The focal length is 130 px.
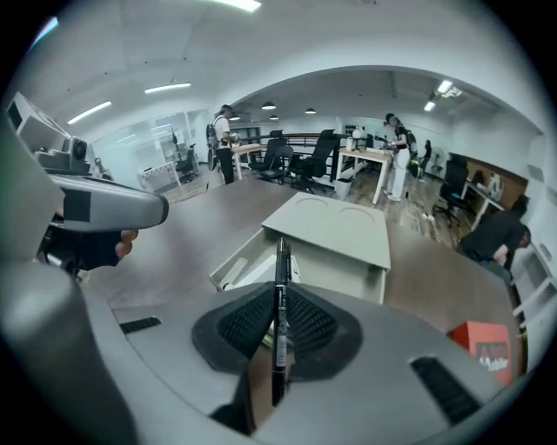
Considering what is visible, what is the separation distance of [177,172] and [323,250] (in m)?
4.976

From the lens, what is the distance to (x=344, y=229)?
0.232 meters

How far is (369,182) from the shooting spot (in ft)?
8.462

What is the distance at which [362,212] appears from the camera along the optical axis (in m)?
0.276

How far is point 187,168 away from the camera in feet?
12.188

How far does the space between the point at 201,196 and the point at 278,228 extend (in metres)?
0.466

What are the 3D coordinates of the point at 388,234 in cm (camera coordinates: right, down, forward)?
(27.3, 3.8, 27.8)

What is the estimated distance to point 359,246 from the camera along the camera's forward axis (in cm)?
19.6

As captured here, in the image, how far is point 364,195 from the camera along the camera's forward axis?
208.2 cm

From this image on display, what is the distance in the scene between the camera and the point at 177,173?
3487 millimetres

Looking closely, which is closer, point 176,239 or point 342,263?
point 342,263

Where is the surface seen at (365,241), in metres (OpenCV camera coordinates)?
(0.147, 0.038, 0.203)

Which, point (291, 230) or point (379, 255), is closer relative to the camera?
point (379, 255)

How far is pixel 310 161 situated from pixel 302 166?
16.1 cm

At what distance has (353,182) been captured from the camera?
256.5cm

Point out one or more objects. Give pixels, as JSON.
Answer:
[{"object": "slim black pen", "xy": [281, 292]}]

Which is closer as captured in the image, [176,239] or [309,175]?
[176,239]

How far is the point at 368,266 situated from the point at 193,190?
12.446 feet
